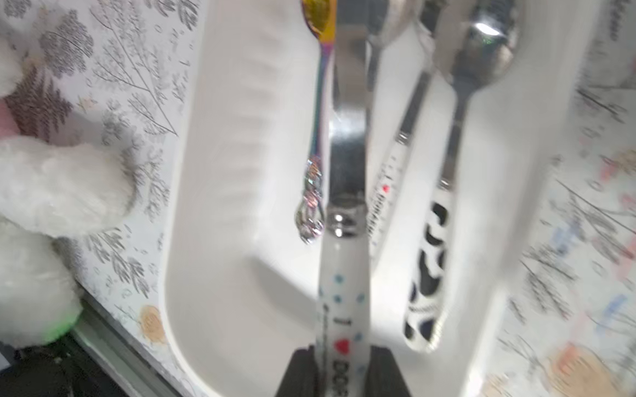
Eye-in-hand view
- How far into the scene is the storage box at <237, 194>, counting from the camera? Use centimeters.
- approximately 23.7 centimeters
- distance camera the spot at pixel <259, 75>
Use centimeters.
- approximately 21.8 centimeters
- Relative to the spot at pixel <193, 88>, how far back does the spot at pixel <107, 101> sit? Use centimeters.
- approximately 13.0 centimeters
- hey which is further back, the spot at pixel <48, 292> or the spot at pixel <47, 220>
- the spot at pixel <48, 292>
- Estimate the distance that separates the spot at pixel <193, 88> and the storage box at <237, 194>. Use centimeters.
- approximately 7.2 centimeters
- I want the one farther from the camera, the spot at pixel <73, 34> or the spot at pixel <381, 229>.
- the spot at pixel <73, 34>
